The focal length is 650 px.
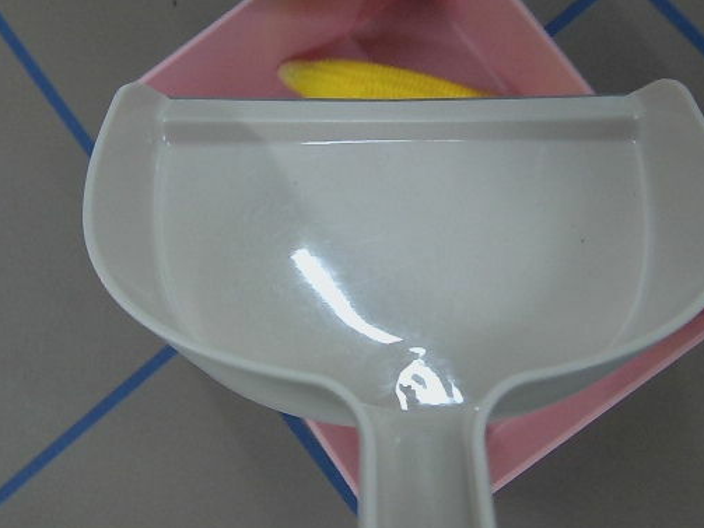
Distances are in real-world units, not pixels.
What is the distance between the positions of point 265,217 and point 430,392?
9.4cm

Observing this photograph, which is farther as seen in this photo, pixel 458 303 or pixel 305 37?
pixel 305 37

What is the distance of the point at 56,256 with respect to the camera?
521 millimetres

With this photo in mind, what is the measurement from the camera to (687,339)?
0.356 m

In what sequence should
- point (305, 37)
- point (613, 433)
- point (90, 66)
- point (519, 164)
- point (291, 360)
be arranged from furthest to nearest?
point (90, 66), point (305, 37), point (613, 433), point (519, 164), point (291, 360)

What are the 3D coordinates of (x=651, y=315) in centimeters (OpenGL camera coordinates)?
(10.1, -1.8, -21.6)

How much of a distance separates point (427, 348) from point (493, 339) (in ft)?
0.078

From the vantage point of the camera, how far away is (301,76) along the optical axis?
0.480m

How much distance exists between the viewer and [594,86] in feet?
1.541

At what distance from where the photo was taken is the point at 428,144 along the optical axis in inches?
10.62

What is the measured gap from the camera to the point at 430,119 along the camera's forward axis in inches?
10.56

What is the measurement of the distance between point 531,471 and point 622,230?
10.09 inches

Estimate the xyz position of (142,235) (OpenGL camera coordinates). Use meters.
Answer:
(-0.076, 0.010, -0.239)

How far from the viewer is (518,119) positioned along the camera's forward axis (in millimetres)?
267

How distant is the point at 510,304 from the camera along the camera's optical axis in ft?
0.783

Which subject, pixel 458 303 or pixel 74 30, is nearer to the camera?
pixel 458 303

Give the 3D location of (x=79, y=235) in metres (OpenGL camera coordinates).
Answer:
(-0.214, 0.022, -0.521)

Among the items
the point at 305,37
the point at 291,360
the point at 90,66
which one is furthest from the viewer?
the point at 90,66

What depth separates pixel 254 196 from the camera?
0.263 metres

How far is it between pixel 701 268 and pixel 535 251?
0.060 metres

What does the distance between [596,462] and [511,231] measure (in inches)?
10.34

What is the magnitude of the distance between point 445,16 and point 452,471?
0.420 metres

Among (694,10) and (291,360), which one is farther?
(694,10)
